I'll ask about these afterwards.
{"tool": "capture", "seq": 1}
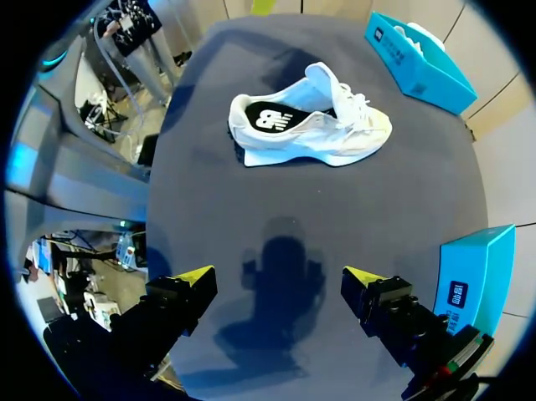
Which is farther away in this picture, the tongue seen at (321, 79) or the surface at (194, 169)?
the surface at (194, 169)
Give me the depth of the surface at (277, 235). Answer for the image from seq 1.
28.7 centimeters
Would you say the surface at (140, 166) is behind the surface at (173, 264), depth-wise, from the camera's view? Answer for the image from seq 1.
yes
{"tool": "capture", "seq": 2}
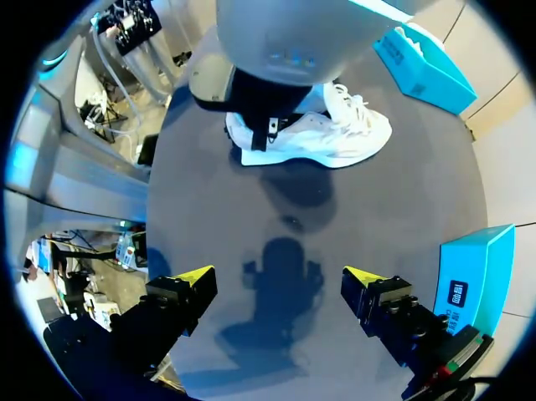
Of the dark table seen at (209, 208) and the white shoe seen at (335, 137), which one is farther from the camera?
the dark table
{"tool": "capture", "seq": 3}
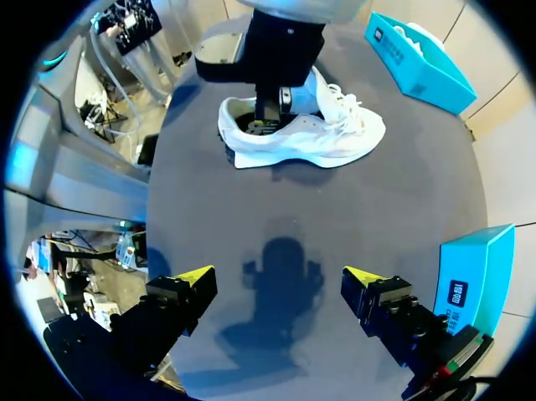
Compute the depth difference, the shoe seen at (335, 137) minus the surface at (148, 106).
-105.9 centimeters
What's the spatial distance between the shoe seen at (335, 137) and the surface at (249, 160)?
15.0 centimeters
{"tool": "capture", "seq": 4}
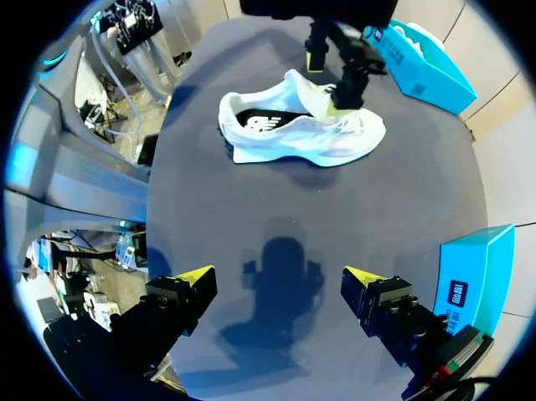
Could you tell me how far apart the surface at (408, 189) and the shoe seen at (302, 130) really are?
25.0 centimeters
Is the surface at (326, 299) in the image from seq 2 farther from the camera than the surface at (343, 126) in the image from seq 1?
yes
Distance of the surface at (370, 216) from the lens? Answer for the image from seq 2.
28.5 centimeters
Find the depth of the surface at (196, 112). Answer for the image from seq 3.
33.6 centimeters
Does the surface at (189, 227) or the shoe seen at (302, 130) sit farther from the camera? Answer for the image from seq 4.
the surface at (189, 227)
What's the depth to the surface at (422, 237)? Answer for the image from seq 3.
27.2 centimeters
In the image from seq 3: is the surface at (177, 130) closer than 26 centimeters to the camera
no
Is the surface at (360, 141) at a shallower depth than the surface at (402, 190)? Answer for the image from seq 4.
yes
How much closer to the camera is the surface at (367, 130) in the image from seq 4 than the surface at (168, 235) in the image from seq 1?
5.0 centimeters
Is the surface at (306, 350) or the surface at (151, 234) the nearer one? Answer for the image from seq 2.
the surface at (306, 350)
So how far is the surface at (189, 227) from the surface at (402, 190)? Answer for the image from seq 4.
41.8 centimeters
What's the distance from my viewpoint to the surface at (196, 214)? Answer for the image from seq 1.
29.8 centimeters
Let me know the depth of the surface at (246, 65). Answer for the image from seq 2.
7.9 centimeters
